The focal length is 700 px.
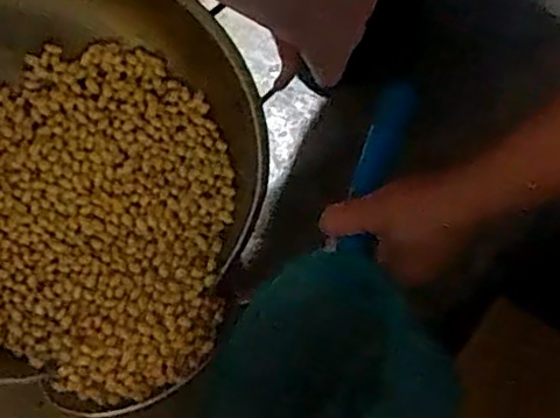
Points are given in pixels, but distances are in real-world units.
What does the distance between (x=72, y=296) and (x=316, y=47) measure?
28.5 centimetres

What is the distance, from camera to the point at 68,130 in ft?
1.936

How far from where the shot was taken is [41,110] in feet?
1.914

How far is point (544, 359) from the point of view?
67.5cm

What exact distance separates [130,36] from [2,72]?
103 millimetres

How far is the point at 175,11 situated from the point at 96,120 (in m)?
0.110

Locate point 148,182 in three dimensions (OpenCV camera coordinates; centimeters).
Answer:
(-11.1, -2.2, 60.2)

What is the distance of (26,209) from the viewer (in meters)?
0.588

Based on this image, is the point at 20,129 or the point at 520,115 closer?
the point at 20,129

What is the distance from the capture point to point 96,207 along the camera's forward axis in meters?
0.597

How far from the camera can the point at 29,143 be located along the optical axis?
585mm

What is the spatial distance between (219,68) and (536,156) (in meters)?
0.298

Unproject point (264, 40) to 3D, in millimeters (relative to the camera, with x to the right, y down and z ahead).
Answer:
(-16, -179, 766)

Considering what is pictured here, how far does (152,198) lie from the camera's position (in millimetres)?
602

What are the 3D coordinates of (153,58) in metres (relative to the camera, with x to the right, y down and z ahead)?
(-0.104, -0.123, 0.593)

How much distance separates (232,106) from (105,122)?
106 mm

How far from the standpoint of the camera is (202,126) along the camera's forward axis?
0.603m

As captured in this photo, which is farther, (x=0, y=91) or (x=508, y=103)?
(x=508, y=103)

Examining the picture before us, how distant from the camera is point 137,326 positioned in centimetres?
57.3

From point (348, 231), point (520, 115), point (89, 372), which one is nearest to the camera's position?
point (348, 231)

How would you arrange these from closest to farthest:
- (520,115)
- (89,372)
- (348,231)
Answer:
(348,231) → (89,372) → (520,115)

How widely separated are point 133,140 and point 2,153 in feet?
0.343

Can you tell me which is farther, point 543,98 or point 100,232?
point 543,98
